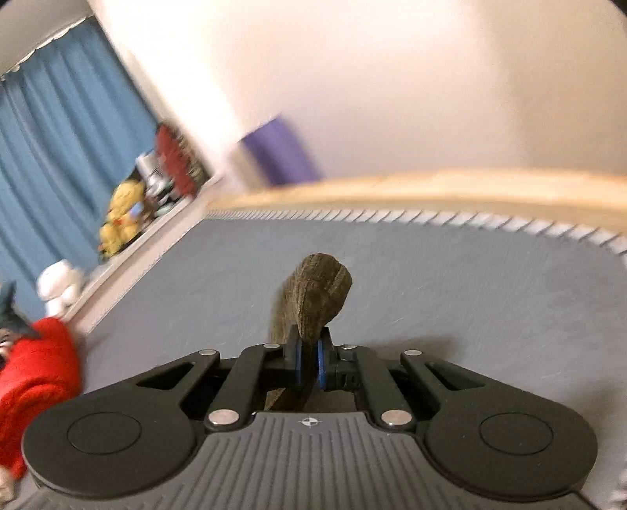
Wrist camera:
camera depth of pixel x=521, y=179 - 32.7 cm
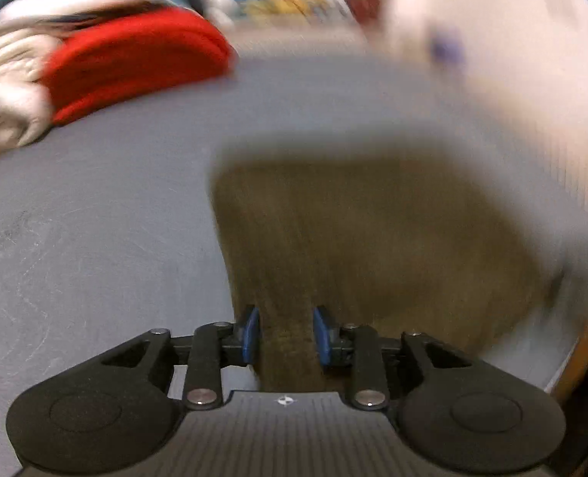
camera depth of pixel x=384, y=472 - 3.6 cm
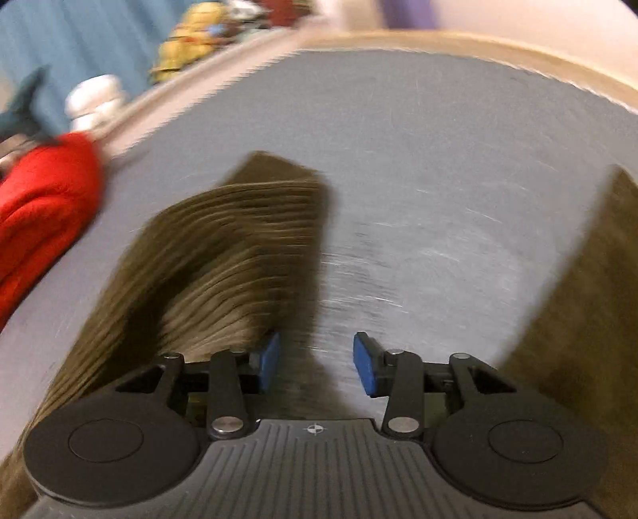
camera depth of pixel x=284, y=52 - 98.0 cm
